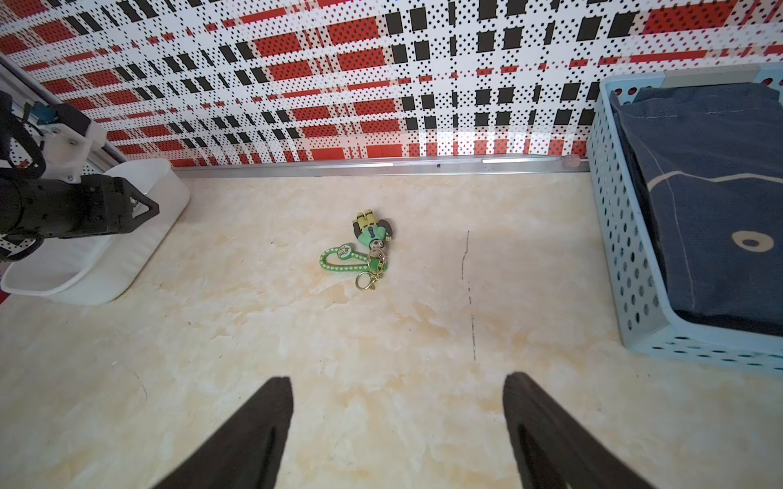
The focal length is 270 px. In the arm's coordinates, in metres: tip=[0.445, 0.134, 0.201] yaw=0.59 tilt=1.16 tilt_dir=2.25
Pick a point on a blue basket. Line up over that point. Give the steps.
Blue basket: at (614, 261)
Where the gripper would land: (438, 449)
Offset right in the picture ≈ 0.193 m
Offset up in the picture ≈ 0.141 m
Picture right, in the arm's axes = (cos(yaw), sin(yaw)) = (cos(0.59), sin(0.59)) = (0.831, 0.556)
Picture up, in the arm's axes = (-sin(yaw), cos(yaw)) = (-0.556, 0.831)
Move = offset right × picture right + offset up × picture up = 0.193 × (0.831, 0.556) + 0.141 × (-0.556, 0.831) = (0.082, 0.224) m
New position = tip + move = (0.445, 0.134) + (0.082, 0.224) = (0.527, 0.358) m
Length of the move = √(0.082² + 0.224²) = 0.239 m
Lined up before the move (within 0.02 m)? 0.239 ≥ 0.02, so no
